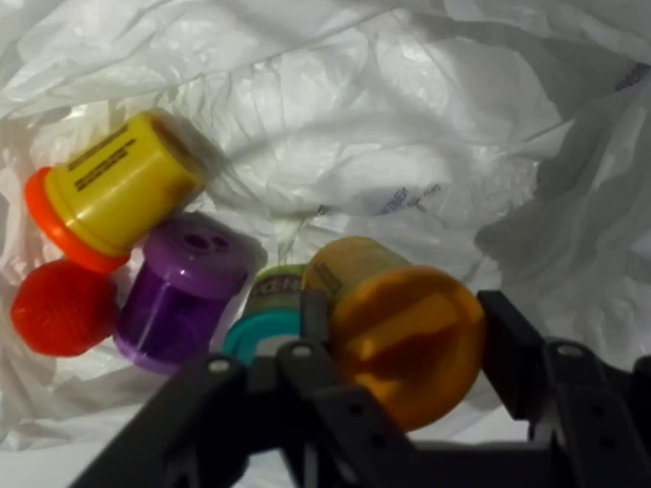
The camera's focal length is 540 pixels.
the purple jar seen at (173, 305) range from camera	9.1 inches.
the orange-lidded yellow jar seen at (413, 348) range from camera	6.0 inches.
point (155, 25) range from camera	7.8 inches.
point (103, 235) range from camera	8.2 inches.
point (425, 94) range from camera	8.8 inches.
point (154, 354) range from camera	9.2 inches.
